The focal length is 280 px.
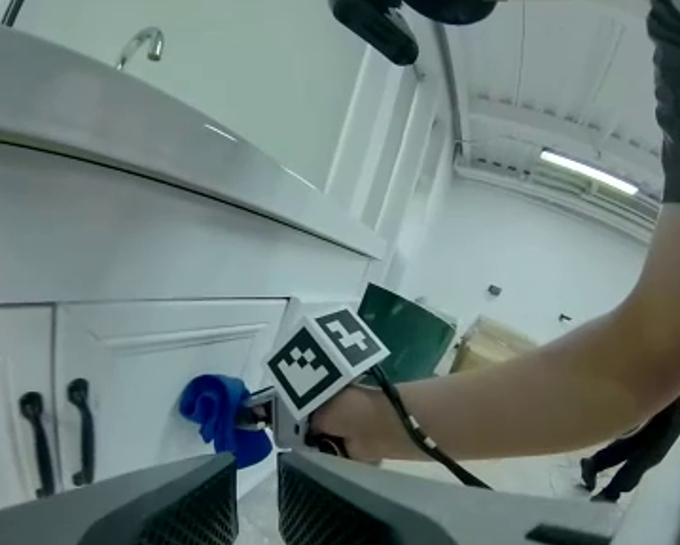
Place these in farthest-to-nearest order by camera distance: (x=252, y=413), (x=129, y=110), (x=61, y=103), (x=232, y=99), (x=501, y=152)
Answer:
(x=501, y=152), (x=232, y=99), (x=252, y=413), (x=129, y=110), (x=61, y=103)

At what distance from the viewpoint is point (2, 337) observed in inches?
3.84

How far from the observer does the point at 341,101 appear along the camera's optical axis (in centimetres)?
159.4

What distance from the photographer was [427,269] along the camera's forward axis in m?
4.45

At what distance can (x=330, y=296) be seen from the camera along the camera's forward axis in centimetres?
55.9

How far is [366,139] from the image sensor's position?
172.3 centimetres

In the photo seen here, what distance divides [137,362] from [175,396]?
81mm

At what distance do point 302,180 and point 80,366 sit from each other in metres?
0.28

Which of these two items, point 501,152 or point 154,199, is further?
point 501,152

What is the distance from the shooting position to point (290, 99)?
121.1cm

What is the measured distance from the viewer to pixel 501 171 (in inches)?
178.07

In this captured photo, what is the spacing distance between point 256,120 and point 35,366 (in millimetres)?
1169

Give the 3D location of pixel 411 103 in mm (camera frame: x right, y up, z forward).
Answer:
(727, 1591, 2649)

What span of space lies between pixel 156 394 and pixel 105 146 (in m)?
0.24

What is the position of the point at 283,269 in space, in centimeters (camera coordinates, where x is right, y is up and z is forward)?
(-7.5, 0.5, 38.1)

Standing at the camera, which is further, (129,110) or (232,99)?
(232,99)

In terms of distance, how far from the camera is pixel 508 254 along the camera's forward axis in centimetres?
443.1

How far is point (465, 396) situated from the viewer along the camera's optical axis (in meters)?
0.22

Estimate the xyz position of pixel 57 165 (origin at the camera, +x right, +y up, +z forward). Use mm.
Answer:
(-158, 73, 115)

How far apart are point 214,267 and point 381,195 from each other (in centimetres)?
249.7

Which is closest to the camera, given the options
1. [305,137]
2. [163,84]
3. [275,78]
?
[163,84]

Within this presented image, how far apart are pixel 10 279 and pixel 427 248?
15.329ft

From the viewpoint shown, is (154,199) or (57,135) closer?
(57,135)
